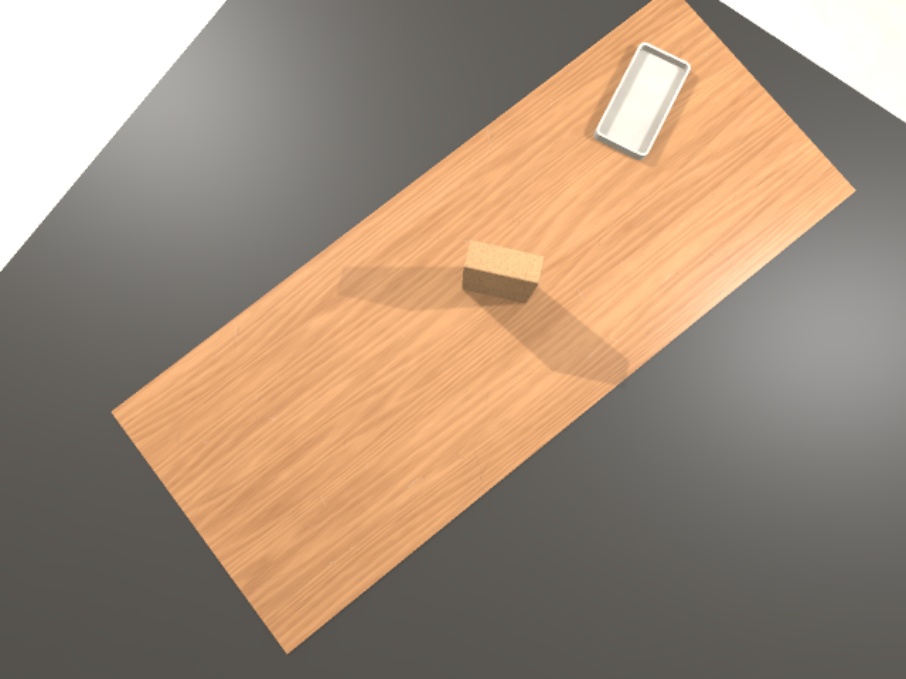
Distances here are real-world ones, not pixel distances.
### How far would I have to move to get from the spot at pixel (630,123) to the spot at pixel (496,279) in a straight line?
8.8 in

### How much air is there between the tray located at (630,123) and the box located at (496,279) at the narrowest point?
5.9 in

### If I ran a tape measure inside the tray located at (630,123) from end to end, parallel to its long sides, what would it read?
3.9 in

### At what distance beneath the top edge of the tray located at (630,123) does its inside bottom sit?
0.3 in

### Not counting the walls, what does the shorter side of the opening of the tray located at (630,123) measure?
1.9 in

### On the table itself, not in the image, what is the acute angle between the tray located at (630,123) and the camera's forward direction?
27 deg

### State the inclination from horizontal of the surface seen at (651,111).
0 deg

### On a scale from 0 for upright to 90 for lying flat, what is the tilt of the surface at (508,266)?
90 deg

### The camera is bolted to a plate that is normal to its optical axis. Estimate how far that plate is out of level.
7 deg

